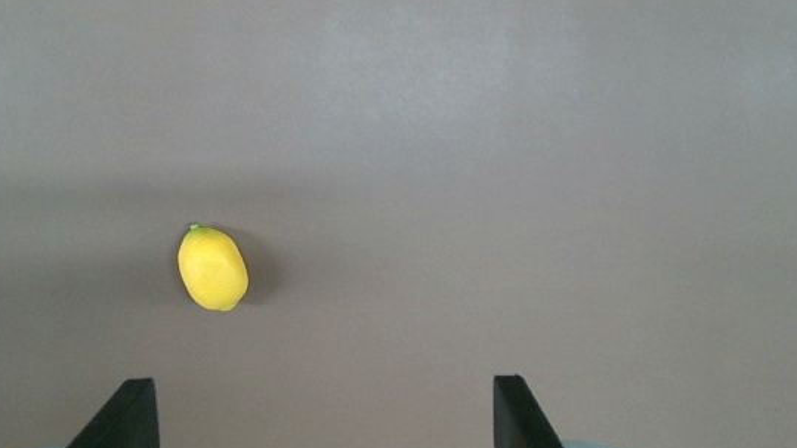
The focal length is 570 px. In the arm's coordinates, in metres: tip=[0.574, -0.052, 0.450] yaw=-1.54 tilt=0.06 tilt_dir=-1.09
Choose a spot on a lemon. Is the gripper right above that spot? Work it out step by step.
Lemon: pixel (210, 262)
Going straight down, the gripper lands at: (326, 195)
Error right in the image ≈ -0.112 m
Error up in the image ≈ -0.056 m
Image right, in the arm's axes = (cos(yaw), sin(yaw)) = (cos(-1.54), sin(-1.54)) = (0.031, -1.000)
Image up, in the arm's axes = (-sin(yaw), cos(yaw)) = (1.000, 0.031)
Move = error right × image right + error up × image up = -0.112 × (0.031, -1.000) + (-0.056) × (1.000, 0.031) = (-0.059, 0.110) m
New position = tip + move = (0.574, -0.052) + (-0.059, 0.110) = (0.515, 0.058) m
Distance to move = √((-0.059)² + 0.110²) = 0.125 m
Lined up (within 0.02 m)? 0.125 ≥ 0.02, so no
